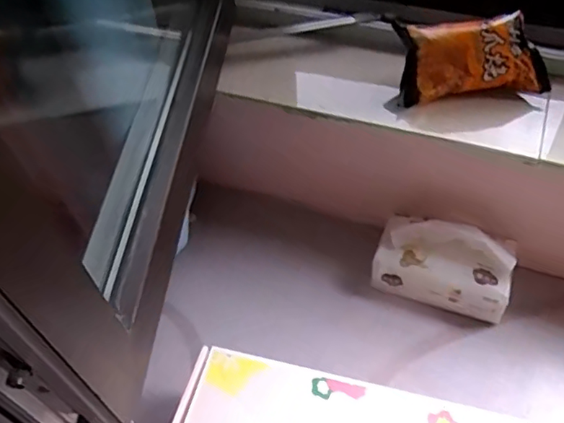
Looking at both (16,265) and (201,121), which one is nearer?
(201,121)

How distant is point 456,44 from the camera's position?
579mm

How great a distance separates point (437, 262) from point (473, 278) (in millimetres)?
43

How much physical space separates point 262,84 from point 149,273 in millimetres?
346

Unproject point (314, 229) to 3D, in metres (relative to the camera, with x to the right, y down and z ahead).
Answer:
(0.054, 0.029, 0.926)

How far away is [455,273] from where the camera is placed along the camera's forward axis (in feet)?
2.101

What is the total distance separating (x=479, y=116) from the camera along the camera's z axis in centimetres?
63.0

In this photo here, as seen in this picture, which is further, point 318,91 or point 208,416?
point 318,91

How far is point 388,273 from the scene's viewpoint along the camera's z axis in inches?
26.09

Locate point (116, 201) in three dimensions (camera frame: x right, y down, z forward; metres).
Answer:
(-0.134, -0.008, 0.455)

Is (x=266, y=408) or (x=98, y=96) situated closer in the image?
(x=266, y=408)

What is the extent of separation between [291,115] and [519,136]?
262 mm

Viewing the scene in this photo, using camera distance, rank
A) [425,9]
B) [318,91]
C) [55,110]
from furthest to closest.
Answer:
[425,9]
[318,91]
[55,110]

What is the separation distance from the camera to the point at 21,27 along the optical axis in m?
0.546

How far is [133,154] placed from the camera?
49.0 cm

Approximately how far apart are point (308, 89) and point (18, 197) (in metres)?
0.374

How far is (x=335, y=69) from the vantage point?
0.709 metres

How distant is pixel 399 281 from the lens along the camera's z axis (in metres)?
0.661

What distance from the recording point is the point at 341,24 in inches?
27.28

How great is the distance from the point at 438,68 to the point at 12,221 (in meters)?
0.519

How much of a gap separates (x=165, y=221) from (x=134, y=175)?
0.176 ft

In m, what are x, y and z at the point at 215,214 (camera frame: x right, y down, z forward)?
(-0.100, 0.004, 0.840)

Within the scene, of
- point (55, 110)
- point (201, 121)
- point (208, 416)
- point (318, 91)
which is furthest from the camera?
point (318, 91)
